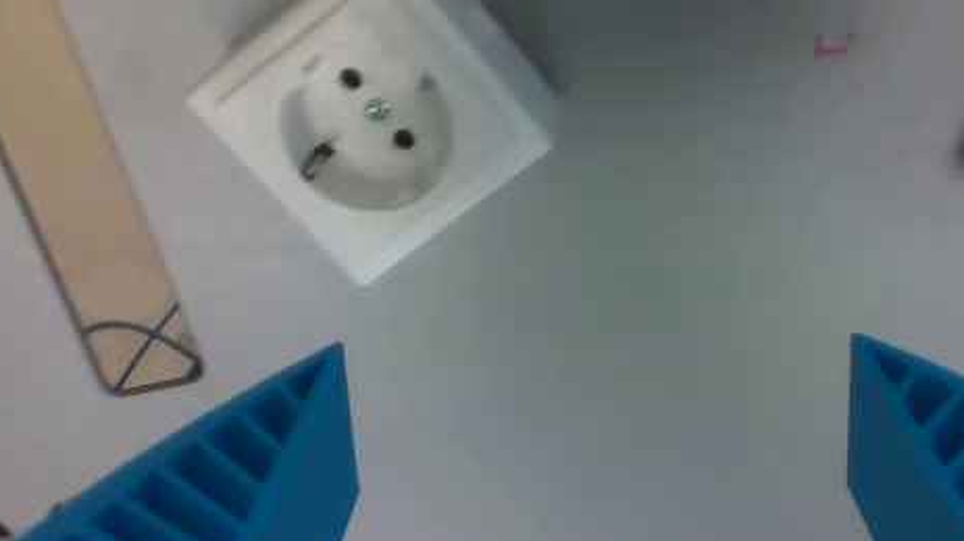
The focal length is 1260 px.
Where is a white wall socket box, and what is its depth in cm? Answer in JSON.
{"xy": [384, 105], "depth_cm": 30.7}
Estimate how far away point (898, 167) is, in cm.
35.2
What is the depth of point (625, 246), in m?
0.360
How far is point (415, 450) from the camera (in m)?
0.387
